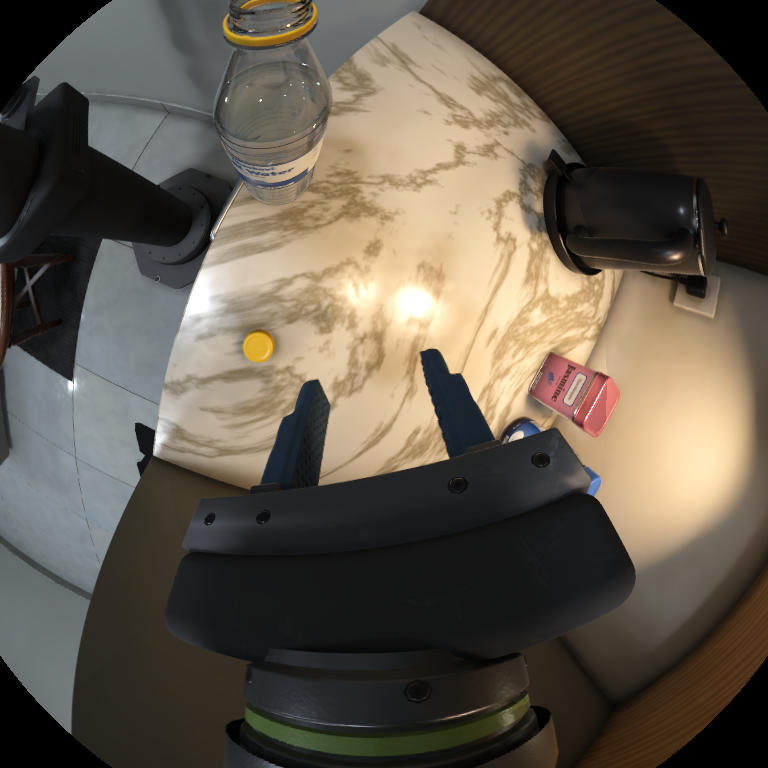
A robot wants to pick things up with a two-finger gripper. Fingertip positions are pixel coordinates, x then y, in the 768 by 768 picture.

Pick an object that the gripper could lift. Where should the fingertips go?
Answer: [[236, 333], [282, 354]]

